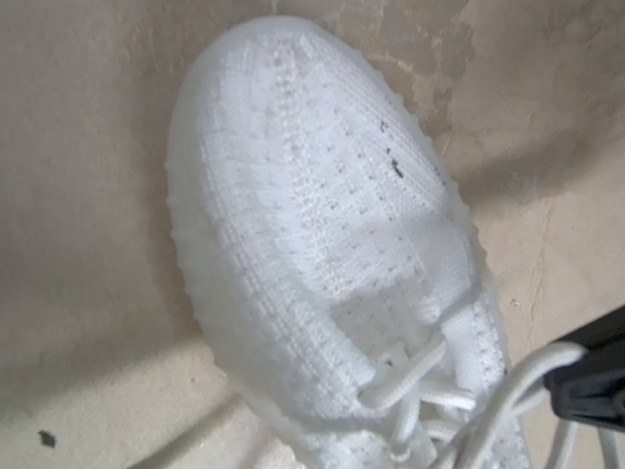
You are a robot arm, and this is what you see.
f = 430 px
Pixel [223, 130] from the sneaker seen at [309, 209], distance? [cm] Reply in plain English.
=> Measured in 3D, the distance from pixel [223, 130] to the sneaker seen at [309, 209] is 2.8 cm.
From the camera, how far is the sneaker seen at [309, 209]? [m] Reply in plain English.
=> The sneaker seen at [309, 209] sits 0.118 m from the camera.
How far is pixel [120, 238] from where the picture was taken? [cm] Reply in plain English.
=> Pixel [120, 238] has a depth from the camera of 13.4 cm.
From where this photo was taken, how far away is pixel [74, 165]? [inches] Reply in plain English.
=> Pixel [74, 165] sits 5.1 in from the camera.
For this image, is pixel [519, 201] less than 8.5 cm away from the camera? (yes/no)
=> No.
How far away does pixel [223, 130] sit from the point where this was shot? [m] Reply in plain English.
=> From the viewpoint of this photo, pixel [223, 130] is 0.110 m away.
